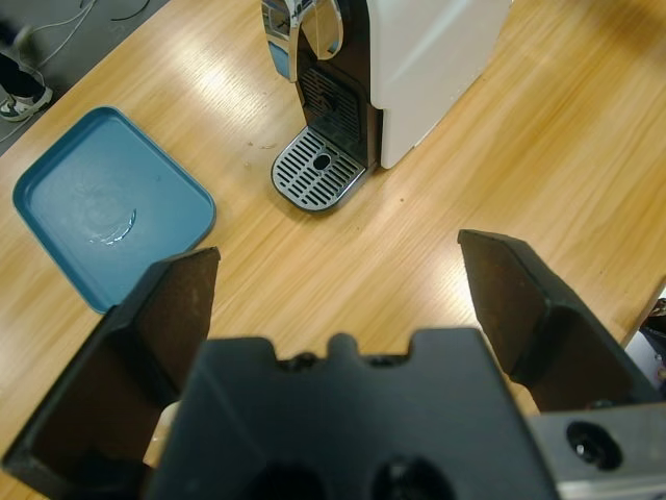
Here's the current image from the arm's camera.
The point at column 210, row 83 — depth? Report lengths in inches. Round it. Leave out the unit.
15
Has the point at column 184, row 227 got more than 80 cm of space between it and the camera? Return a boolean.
false
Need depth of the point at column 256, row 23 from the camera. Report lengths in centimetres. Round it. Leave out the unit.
40
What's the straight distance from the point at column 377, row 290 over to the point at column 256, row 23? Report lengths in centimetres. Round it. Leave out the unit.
39
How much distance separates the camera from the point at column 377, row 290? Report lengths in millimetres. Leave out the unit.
309
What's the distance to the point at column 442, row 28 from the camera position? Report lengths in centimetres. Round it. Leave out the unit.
22
